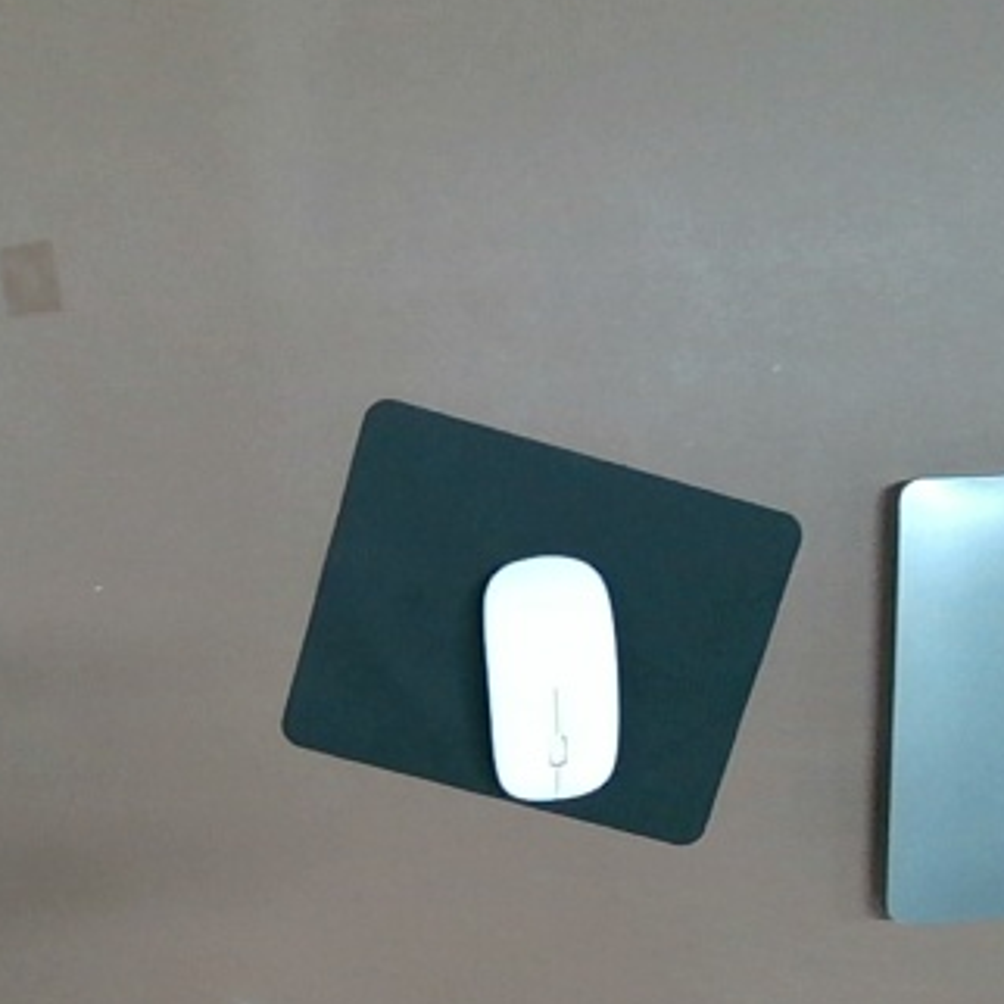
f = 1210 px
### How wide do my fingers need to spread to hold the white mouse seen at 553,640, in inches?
2.3 in

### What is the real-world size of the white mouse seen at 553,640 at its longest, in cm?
11.0 cm

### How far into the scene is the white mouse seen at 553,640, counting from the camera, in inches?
21.2 in

